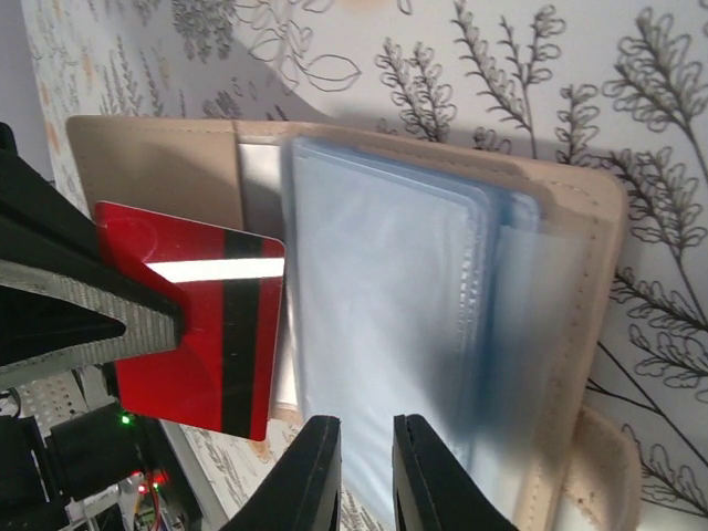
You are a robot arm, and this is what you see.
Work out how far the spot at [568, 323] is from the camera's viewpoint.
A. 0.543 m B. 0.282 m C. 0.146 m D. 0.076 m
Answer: D
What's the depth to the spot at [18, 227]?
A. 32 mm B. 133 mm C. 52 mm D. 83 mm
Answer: B
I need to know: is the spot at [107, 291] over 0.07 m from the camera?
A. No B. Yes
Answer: B
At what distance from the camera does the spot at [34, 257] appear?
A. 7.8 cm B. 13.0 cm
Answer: B
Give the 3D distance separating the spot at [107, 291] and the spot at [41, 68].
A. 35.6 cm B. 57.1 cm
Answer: A
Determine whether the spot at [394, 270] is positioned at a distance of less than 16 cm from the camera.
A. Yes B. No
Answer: A
